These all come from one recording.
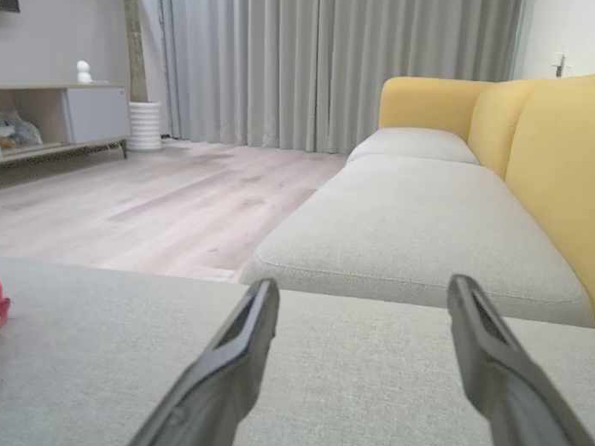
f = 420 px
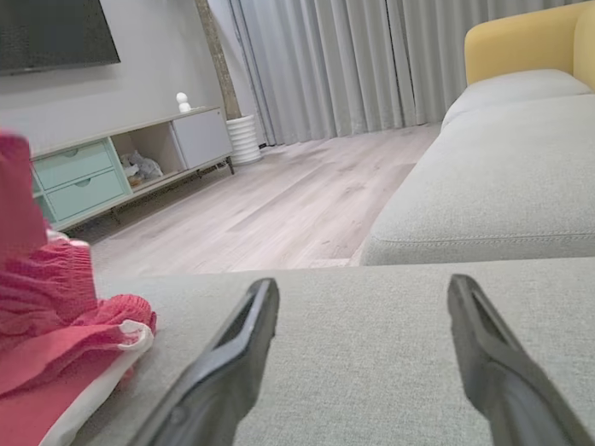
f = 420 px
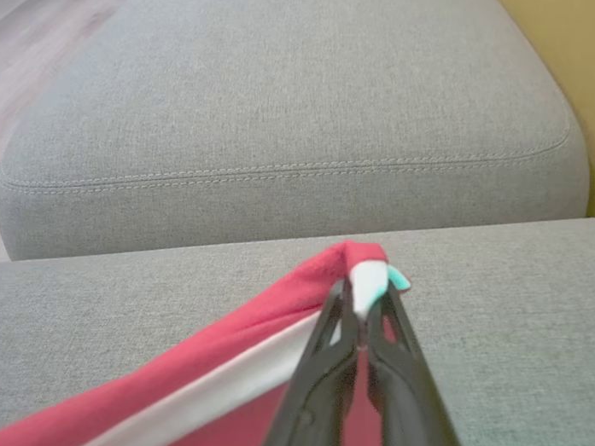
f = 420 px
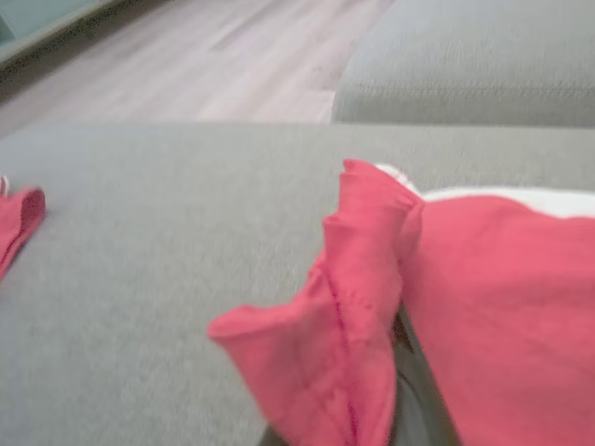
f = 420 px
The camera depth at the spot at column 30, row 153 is 46 cm.
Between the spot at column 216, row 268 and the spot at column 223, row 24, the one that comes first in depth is the spot at column 216, row 268.
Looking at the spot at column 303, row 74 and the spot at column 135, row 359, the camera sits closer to the spot at column 135, row 359.
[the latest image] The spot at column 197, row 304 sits 23 cm from the camera.
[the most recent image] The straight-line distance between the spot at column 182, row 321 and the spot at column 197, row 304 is 1 cm.
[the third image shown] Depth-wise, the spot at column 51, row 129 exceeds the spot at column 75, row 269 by 17 cm.
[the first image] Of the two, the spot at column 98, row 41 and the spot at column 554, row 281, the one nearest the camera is the spot at column 554, row 281.
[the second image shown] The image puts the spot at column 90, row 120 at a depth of 263 cm.
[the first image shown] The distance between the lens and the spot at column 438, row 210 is 85 cm.
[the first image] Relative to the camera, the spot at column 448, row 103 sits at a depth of 255 cm.
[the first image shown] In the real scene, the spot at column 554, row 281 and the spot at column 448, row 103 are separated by 218 cm, point to point.
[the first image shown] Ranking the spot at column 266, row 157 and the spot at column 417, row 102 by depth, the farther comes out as the spot at column 266, row 157.
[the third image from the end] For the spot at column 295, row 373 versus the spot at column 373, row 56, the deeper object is the spot at column 373, row 56.
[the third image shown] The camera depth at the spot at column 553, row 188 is 35 cm.
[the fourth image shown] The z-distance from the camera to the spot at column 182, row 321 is 22 cm.
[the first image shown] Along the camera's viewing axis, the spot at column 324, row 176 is 280 cm out.
